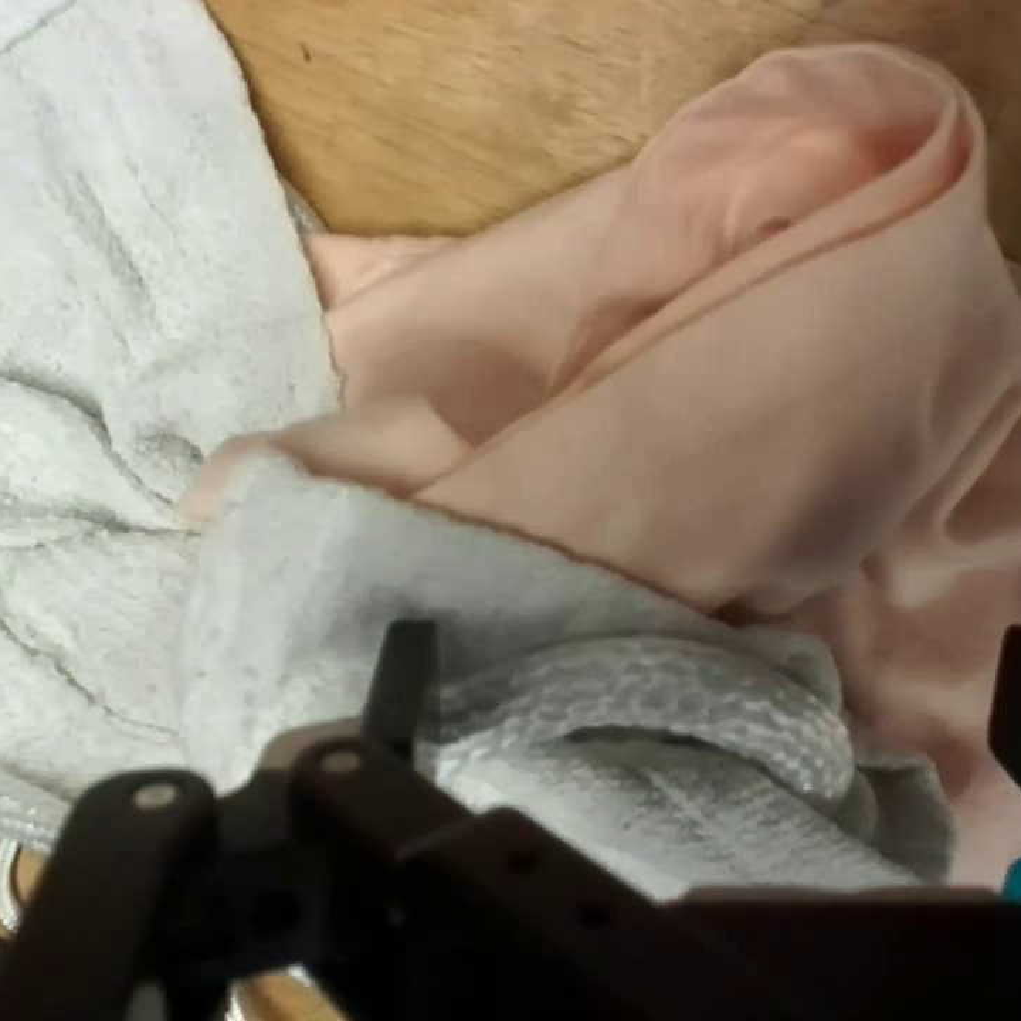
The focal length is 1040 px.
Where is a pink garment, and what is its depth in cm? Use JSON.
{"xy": [729, 377], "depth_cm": 16.1}
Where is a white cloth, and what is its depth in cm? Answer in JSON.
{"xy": [30, 316], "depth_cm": 24.2}
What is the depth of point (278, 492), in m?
0.162
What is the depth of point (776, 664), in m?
0.162
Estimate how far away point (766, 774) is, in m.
0.158
